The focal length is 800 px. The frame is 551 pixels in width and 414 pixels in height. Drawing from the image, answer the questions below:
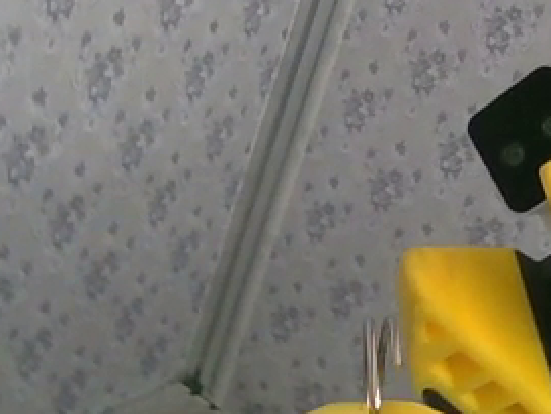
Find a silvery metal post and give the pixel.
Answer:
(375, 378)

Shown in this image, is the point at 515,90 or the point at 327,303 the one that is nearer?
the point at 515,90

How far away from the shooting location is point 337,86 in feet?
2.736

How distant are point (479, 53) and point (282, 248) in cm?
31.2

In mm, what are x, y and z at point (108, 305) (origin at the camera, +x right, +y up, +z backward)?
(-157, -92, -786)

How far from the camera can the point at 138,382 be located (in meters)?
0.894

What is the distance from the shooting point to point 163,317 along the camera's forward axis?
0.872 m

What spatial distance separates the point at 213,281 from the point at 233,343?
85mm

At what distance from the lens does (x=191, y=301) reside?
90.4cm

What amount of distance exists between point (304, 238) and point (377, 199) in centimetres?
10.2

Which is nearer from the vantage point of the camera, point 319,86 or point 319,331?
point 319,86

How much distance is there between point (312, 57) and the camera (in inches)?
32.55

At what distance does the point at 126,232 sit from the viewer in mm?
758

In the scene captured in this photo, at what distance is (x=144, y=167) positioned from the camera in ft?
2.413

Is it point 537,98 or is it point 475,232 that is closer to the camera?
point 537,98

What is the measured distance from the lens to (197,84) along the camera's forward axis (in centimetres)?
73.9

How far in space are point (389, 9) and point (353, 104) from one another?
0.106 metres

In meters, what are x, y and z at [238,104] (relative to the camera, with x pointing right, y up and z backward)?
(-0.036, 0.104, -0.805)
